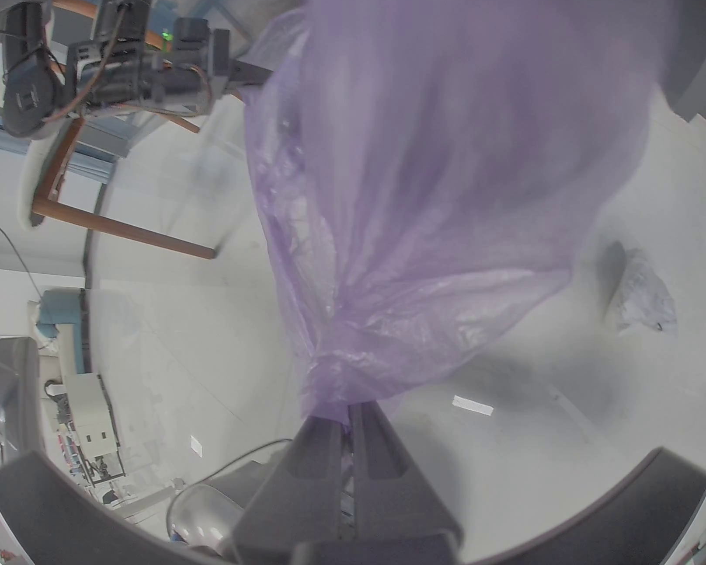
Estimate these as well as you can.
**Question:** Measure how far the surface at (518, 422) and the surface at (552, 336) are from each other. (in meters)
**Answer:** I'd say 0.124 meters.

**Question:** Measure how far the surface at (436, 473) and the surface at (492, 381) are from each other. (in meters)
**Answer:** I'd say 0.163 meters.

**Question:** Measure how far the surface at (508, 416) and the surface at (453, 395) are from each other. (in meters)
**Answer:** I'd say 0.085 meters.

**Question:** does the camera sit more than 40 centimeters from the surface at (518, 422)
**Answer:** no

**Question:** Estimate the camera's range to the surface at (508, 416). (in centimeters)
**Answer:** The depth is 24.2 centimeters.

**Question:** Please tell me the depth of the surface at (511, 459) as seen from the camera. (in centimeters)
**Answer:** I'd say 22.8 centimeters.

